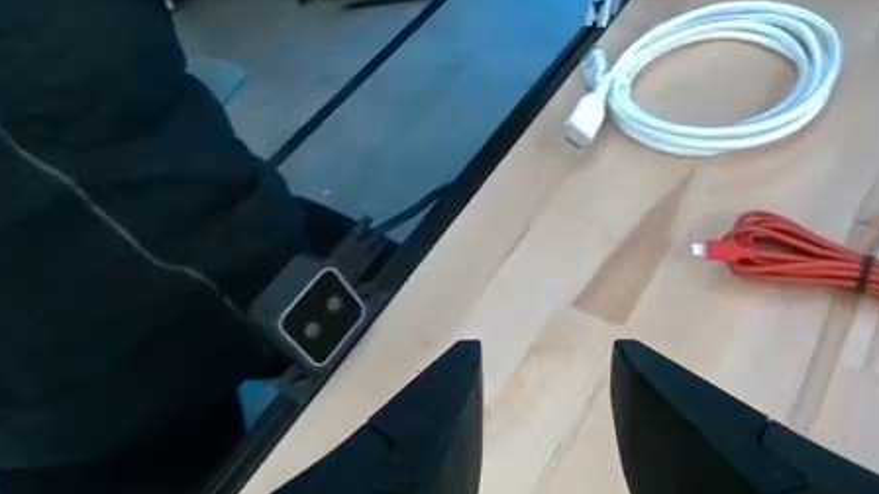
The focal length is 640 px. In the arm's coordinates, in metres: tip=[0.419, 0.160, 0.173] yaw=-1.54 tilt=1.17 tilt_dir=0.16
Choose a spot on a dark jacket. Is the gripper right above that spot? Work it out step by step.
Dark jacket: pixel (32, 197)
Where the gripper would land: below the image
Error right in the image ≈ -0.316 m
Error up in the image ≈ 0.224 m
Image right, in the arm's axes = (cos(yaw), sin(yaw)) = (cos(-1.54), sin(-1.54)) = (0.031, -1.000)
Image up, in the arm's axes = (-sin(yaw), cos(yaw)) = (1.000, 0.031)
Move = error right · image right + error up · image up = -0.316 · (0.031, -1.000) + 0.224 · (1.000, 0.031) = (0.214, 0.323) m
Target = tip + move = (0.419, 0.160) + (0.214, 0.323) = (0.633, 0.483) m
Distance to move = √(0.214² + 0.323²) = 0.387 m
Lined up (within 0.02 m)? 0.387 ≥ 0.02, so no
